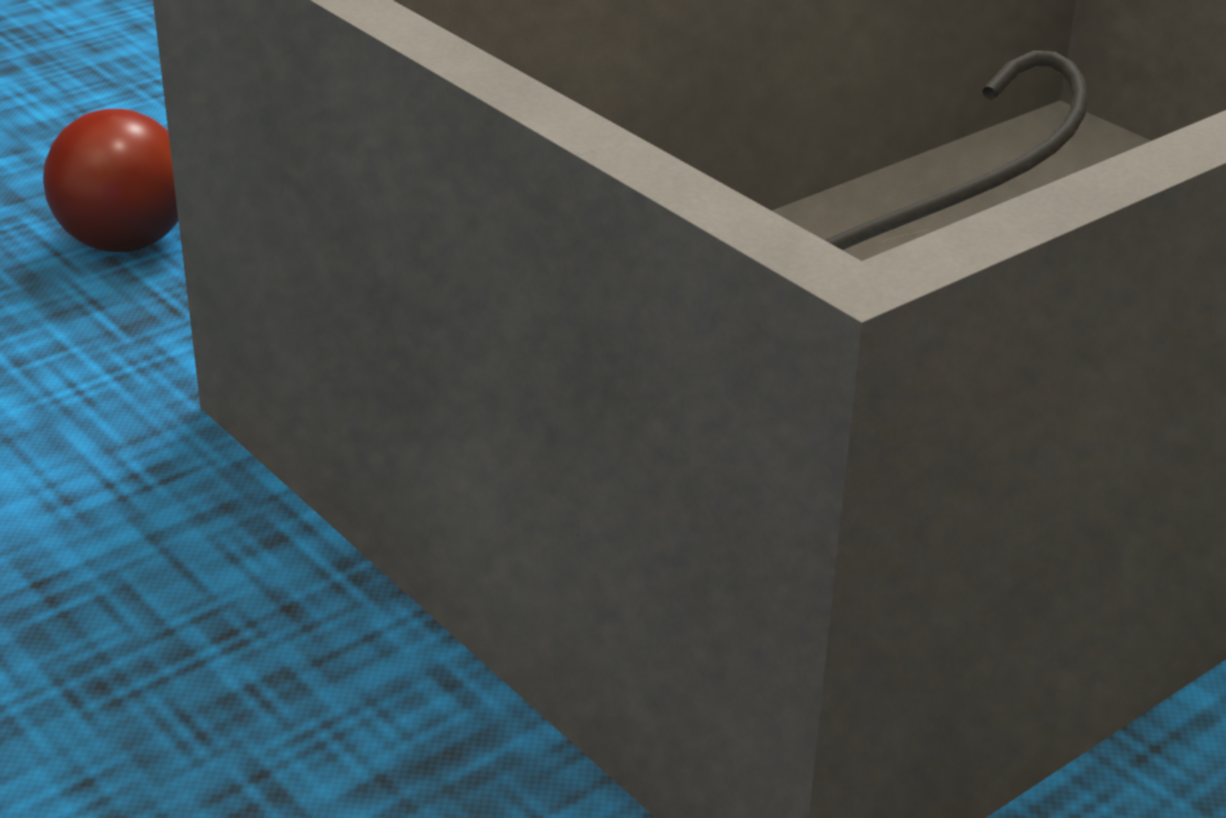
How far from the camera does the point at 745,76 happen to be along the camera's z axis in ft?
1.638

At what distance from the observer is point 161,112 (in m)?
0.580

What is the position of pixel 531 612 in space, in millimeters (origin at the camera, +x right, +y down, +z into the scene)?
(-15, 37, 355)

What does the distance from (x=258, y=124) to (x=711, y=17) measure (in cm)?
14.7

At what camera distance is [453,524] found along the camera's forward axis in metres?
0.368

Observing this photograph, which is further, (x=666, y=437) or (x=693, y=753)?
(x=693, y=753)

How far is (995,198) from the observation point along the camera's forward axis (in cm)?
53.9

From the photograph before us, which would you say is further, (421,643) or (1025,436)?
(421,643)

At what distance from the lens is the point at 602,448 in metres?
0.316

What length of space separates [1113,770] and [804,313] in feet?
0.456

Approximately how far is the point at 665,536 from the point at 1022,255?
2.96 inches

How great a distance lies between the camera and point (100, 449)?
1.427 feet

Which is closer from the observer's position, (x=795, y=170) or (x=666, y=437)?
(x=666, y=437)

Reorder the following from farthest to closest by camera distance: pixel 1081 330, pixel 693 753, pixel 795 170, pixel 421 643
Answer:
pixel 795 170 → pixel 421 643 → pixel 693 753 → pixel 1081 330

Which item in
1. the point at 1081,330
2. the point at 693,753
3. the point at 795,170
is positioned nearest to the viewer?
the point at 1081,330

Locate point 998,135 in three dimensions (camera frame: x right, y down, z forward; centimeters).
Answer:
(11.3, -8.0, 57.2)

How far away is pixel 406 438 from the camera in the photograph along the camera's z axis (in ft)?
1.218

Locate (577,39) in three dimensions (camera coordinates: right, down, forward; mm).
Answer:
(-8, -87, 457)

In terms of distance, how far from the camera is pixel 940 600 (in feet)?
0.987

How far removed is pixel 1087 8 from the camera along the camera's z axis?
57.3cm

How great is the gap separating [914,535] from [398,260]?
0.371 feet

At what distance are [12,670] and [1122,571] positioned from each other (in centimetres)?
20.8
